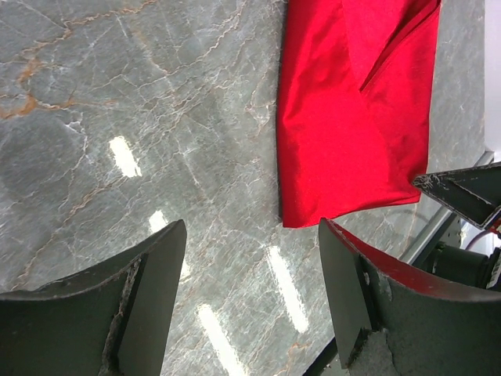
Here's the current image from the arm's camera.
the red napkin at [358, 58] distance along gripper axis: 19.1 cm
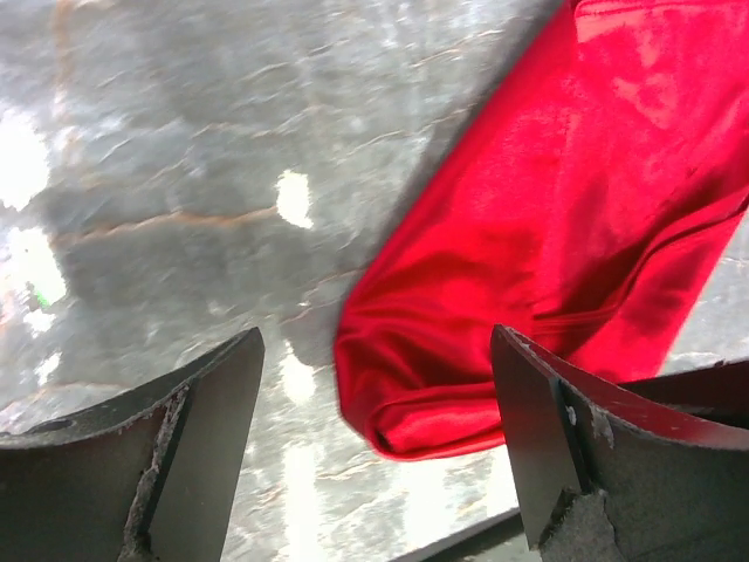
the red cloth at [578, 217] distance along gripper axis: 8.9 cm
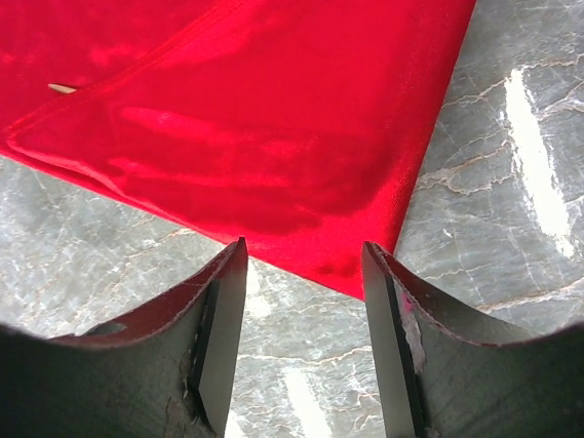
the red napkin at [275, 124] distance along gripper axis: 7.6 cm
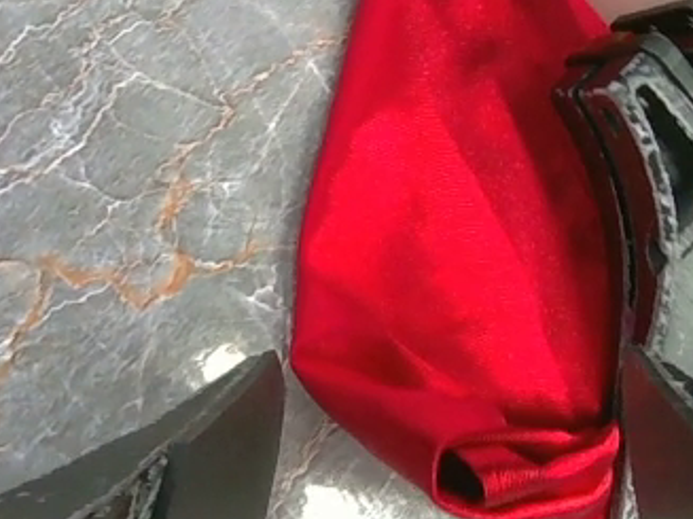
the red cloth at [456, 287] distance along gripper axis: 5.0 cm
